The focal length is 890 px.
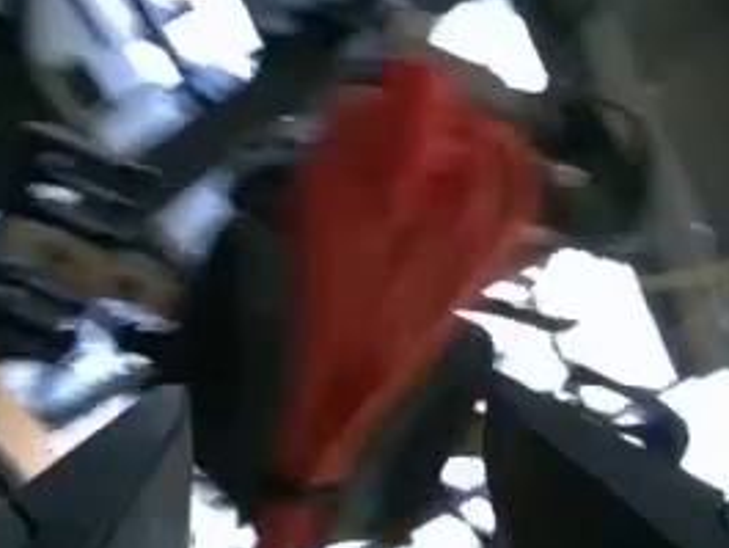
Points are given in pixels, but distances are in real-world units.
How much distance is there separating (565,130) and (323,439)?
17.8 centimetres

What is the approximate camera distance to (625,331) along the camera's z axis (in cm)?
389.1

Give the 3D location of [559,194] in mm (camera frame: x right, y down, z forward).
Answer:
(61, -26, 292)

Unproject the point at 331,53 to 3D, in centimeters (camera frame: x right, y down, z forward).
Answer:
(-2.1, -13.1, 53.1)

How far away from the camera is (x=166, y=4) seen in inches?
123.17

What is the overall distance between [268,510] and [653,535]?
8.4 centimetres

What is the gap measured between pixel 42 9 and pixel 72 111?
0.478ft

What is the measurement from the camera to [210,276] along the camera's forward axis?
0.206m

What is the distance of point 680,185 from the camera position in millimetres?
3735

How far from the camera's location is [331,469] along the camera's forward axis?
0.146 metres

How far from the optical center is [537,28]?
3469 mm

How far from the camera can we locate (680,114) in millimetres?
3652

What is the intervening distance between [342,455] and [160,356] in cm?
8.1

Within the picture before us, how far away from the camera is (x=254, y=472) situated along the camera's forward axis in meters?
0.149

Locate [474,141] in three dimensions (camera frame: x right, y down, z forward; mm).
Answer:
(25, -31, 214)

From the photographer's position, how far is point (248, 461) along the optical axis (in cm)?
15.7
